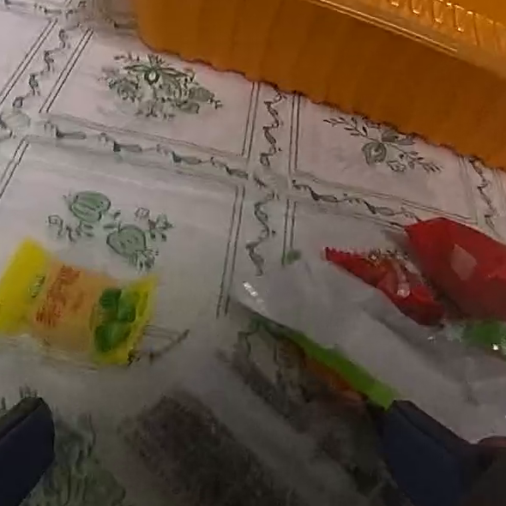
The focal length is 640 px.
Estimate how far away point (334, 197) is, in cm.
24.5
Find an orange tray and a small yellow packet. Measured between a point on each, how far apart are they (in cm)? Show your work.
Orange tray: at (316, 23), depth ≈ 23.4 cm
Small yellow packet: at (73, 310), depth ≈ 17.6 cm
Difference across the image ≈ 13.0 cm
Depth difference = 23.4 - 17.6 = 5.8 cm
Straight-line distance = sqrt(difference across the image^2 + depth difference^2) = sqrt(13.0^2 + 5.8^2) = 14.2 cm
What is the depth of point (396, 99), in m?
0.26
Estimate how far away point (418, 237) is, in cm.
21.9
